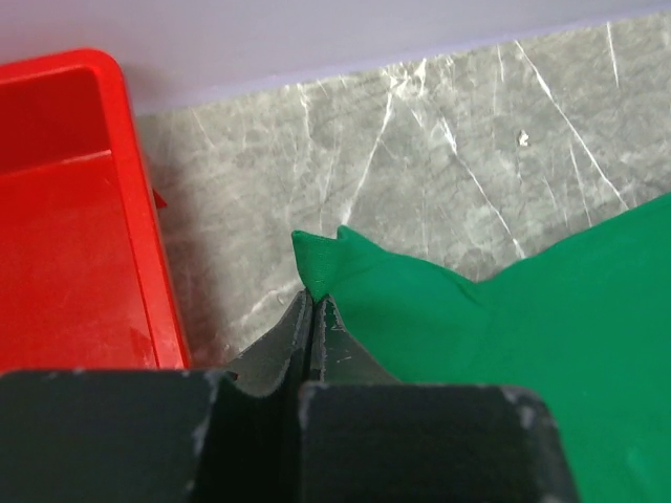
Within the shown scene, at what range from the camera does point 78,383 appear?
3.3 cm

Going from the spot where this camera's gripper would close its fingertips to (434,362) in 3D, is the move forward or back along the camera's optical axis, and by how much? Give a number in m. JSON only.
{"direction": "forward", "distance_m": 0.122}

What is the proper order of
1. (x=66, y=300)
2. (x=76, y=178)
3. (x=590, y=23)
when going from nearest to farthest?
(x=66, y=300), (x=76, y=178), (x=590, y=23)

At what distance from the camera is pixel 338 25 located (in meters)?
0.29

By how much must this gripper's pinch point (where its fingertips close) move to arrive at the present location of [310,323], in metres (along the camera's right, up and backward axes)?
(0.000, -0.001, 0.036)

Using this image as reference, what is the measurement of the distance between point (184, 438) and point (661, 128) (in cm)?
43.4

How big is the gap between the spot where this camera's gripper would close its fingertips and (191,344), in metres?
0.15

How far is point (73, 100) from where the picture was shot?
0.24 m

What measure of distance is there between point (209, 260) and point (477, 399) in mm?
269

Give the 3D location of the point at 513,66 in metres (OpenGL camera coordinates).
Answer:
(0.151, 0.158, -0.343)

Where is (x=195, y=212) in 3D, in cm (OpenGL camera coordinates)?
(-9.8, 3.0, -29.1)

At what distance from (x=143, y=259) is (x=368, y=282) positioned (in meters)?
0.14

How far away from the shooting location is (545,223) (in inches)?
12.12

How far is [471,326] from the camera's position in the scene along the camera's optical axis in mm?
278

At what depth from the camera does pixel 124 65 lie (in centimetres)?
27.2

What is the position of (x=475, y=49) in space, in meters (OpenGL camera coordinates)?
(0.120, 0.173, -0.344)

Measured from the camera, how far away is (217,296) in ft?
0.91

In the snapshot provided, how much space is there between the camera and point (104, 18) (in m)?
0.24

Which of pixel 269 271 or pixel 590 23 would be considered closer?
pixel 269 271

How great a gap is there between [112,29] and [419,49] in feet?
0.74

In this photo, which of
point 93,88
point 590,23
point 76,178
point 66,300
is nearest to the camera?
point 93,88

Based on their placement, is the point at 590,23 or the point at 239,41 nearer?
the point at 239,41

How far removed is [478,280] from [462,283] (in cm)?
1.4

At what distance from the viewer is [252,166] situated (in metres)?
0.30

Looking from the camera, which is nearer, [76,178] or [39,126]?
[39,126]

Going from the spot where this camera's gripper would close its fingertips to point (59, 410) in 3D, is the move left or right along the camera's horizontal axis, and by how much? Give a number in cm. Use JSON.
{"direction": "left", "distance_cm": 1.6}

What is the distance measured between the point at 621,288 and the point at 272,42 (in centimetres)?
30.4
